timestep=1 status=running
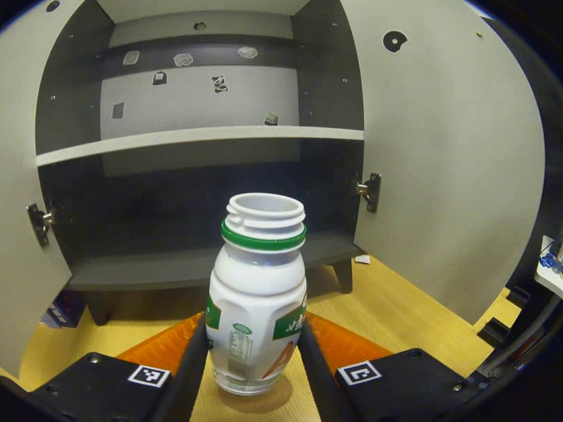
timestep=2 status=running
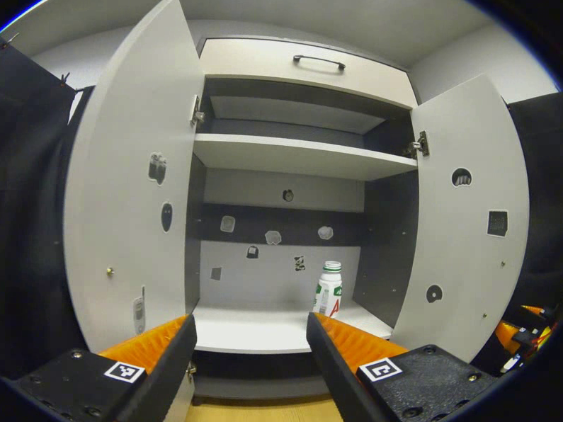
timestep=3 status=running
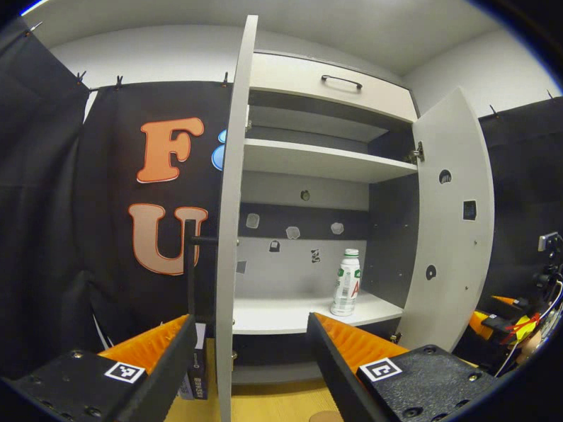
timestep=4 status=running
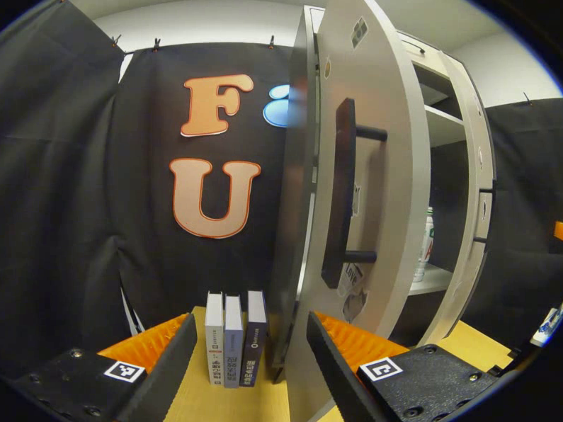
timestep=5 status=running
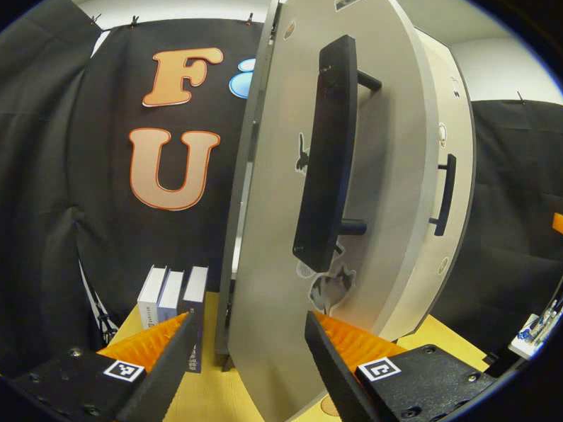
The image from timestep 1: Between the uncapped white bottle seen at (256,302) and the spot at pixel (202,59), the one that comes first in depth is the uncapped white bottle seen at (256,302).
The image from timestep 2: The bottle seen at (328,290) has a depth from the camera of 42.9cm.
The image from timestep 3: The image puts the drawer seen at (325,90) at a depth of 46.8cm.
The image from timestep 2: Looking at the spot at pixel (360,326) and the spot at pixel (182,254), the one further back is the spot at pixel (360,326).
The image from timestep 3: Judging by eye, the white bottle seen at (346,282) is 51.9cm from the camera.
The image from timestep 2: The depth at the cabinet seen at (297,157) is 45.3cm.
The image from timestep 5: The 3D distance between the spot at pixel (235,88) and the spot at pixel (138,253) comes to 75.1cm.
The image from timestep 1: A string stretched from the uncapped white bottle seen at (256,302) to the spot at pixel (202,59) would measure 57.7cm.
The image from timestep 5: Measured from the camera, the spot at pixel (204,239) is 73.0cm away.
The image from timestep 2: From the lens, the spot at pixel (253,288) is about 63.6cm away.
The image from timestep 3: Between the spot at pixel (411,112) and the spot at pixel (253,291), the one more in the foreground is the spot at pixel (411,112).
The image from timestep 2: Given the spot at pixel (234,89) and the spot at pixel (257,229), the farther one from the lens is the spot at pixel (257,229).
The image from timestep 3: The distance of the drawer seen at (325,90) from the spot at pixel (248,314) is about 65.0cm.
